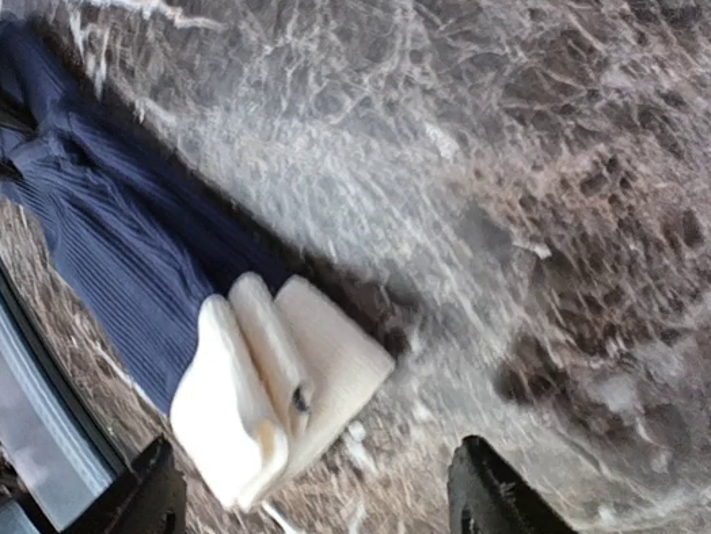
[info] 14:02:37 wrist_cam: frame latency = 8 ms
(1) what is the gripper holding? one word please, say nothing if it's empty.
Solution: nothing
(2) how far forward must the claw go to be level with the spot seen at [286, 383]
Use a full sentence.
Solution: The spot seen at [286, 383] lies ahead of the gripper tips, along the gripper axis, by 2.1 centimeters.
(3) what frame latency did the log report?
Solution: the log reported a frame latency of 8 ms.
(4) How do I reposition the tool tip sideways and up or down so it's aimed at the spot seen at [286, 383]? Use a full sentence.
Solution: To point right at the spot seen at [286, 383], I need to shift 0.7 centimeters left and 1.2 centimeters up.
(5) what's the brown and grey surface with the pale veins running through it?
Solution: a marble-look surface
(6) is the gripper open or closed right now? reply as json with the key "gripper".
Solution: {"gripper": "open"}
